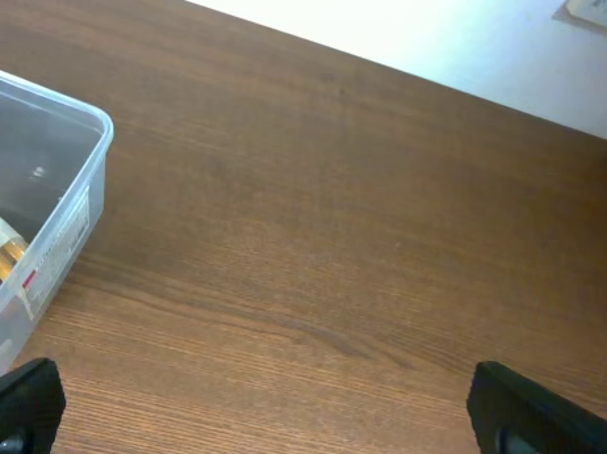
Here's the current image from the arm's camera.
Operator: What's the distance between the gripper's fingertips and the container at (26, 138)? Use meters.
Robot: 0.300 m
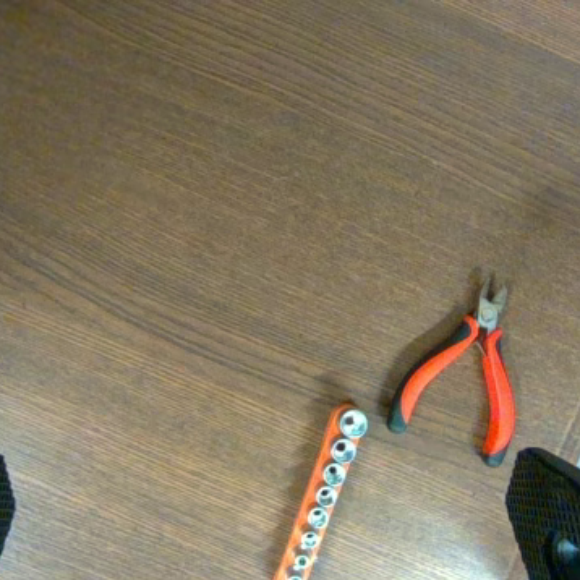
Operator: What's the distance between the gripper's fingertips and the pliers? Use meters.
Robot: 0.259 m
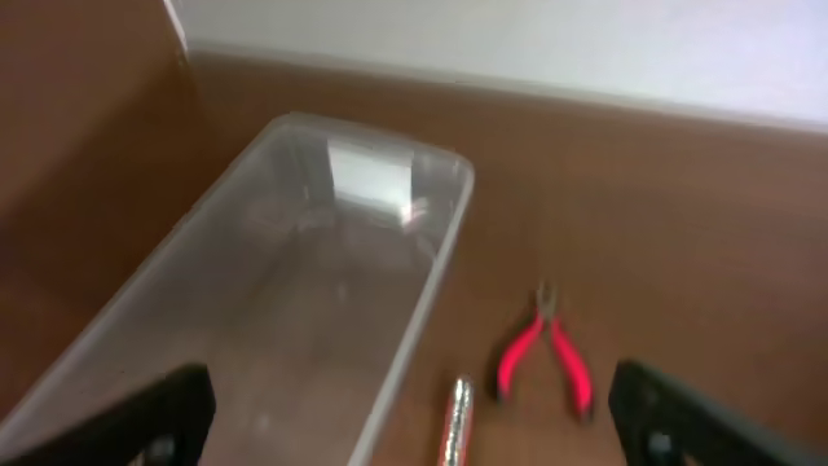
Operator: What's the distance between the gripper's fingertips and the container at (280, 291)? Use meters.
Robot: 0.316 m
